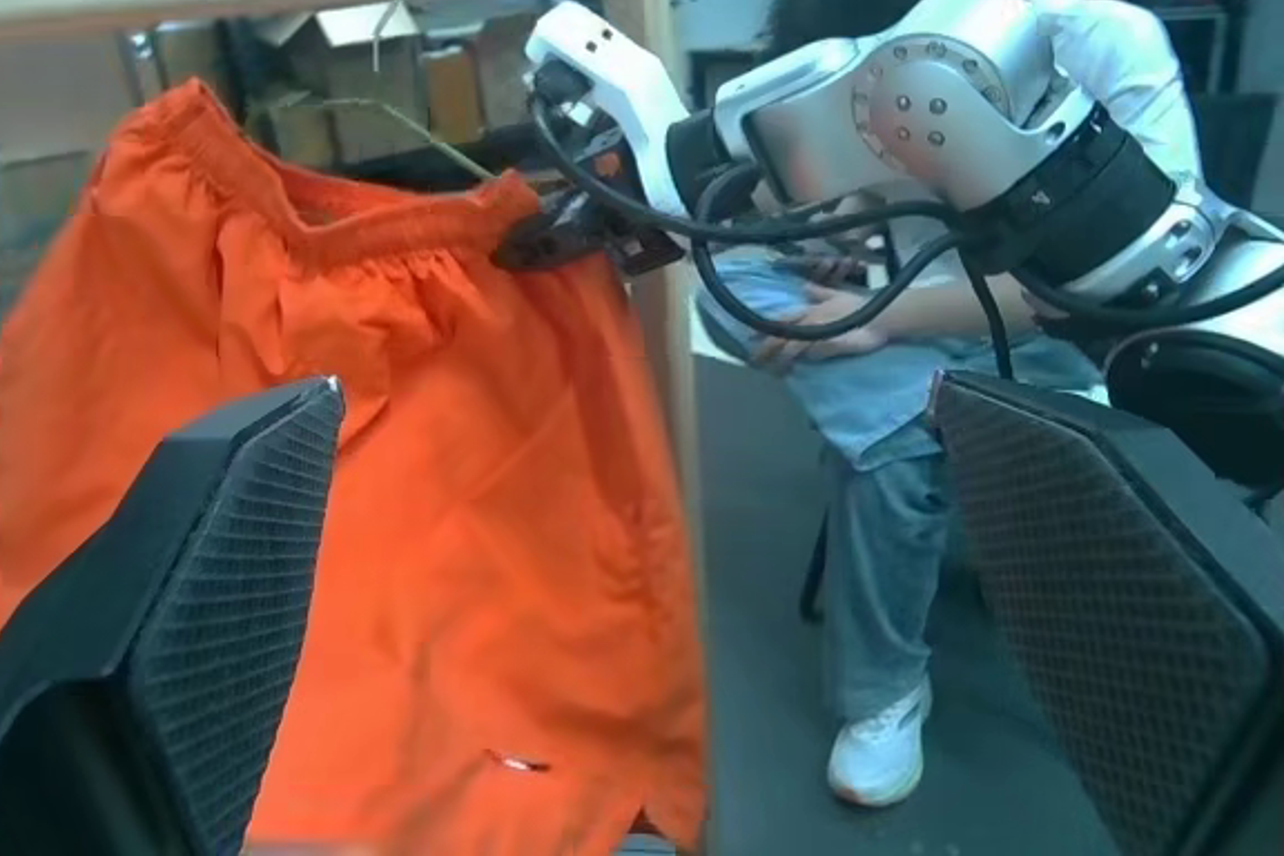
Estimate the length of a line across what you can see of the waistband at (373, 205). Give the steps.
Real size: about 16.6 cm
Opposite edges: (157, 141), (497, 242)
Apparent size = sqrt((497 - 157)^2 + (242 - 141)^2) = 355 px
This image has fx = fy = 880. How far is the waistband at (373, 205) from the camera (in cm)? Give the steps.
Depth = focal length * real size / apparent size = 880 * 16.6 / 355 = 41.1 cm
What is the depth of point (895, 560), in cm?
101.3
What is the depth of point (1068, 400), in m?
0.087
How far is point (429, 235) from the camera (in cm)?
42.0
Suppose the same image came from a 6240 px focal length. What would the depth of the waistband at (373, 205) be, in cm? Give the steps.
Depth = focal length * real size / apparent size = 6240 * 16.6 / 355 = 291.8 cm
